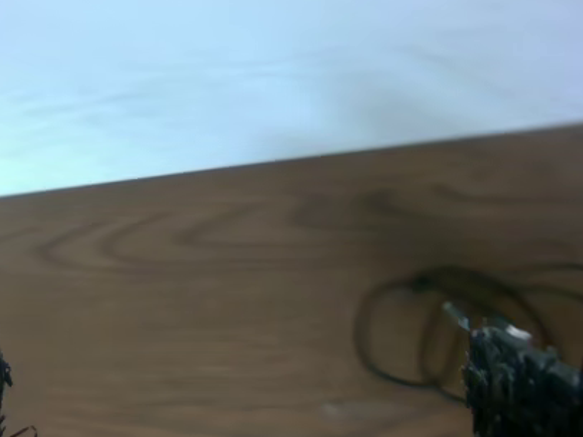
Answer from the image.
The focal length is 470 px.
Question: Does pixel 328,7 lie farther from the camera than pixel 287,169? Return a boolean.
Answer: false

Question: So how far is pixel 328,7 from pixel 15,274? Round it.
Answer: 0.49 m

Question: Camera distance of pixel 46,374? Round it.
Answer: 0.48 m

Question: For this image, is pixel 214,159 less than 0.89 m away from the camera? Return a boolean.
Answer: true

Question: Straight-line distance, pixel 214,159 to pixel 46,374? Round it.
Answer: 0.32 m

